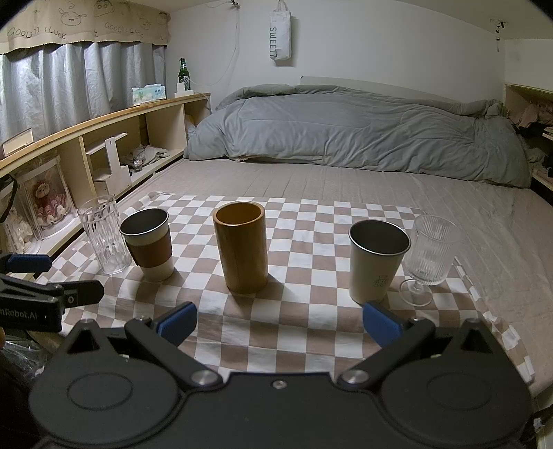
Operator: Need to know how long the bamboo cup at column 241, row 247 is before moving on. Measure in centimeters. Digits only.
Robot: 14
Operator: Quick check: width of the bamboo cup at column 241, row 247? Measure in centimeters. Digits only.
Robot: 7
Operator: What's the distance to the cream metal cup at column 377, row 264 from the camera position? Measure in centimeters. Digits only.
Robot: 30
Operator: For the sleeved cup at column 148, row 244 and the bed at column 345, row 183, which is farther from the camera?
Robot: bed
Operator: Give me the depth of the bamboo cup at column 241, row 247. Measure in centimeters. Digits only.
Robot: 33
